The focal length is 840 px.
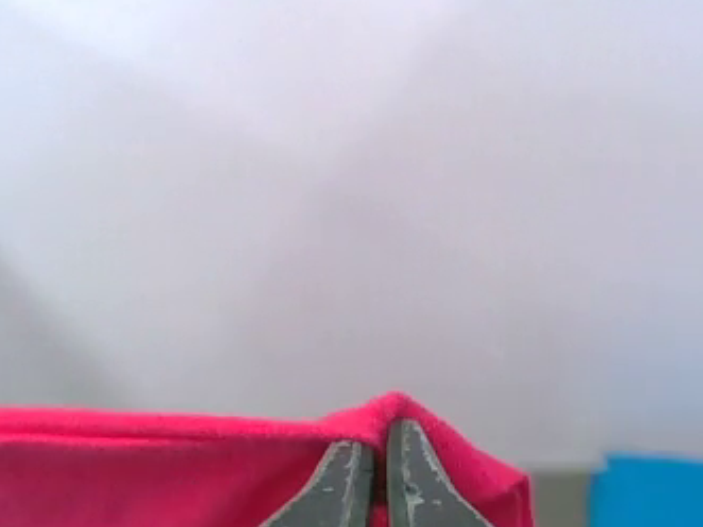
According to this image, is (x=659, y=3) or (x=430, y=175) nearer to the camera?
(x=659, y=3)

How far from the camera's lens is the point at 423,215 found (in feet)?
2.71

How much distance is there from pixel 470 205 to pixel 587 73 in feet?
0.54

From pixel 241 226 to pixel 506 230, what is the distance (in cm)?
27.7

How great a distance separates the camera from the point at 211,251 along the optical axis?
91.2 cm

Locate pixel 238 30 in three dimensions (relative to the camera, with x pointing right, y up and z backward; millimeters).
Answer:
(-101, 211, -782)

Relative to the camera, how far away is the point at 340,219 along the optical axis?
0.85m

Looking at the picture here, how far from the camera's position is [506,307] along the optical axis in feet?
2.80

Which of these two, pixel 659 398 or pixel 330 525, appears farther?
pixel 659 398

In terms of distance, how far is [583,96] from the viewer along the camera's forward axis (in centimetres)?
73.0

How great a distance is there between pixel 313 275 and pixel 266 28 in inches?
10.13

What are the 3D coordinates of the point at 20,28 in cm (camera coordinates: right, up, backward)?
(-31.9, 22.5, -83.7)

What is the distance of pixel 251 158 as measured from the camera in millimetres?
843

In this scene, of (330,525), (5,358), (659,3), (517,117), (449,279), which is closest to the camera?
(330,525)

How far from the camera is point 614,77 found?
715 mm

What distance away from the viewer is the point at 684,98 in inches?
27.87

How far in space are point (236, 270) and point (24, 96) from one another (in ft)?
0.90

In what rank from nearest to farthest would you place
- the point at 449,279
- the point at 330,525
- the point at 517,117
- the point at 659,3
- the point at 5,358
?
the point at 330,525 < the point at 659,3 < the point at 517,117 < the point at 449,279 < the point at 5,358

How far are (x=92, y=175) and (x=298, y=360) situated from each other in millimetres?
298

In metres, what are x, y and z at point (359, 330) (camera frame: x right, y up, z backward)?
(0.010, -0.074, -0.914)

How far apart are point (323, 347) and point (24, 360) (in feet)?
1.32

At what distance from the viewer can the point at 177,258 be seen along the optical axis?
928 millimetres

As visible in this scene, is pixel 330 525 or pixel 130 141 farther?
pixel 130 141
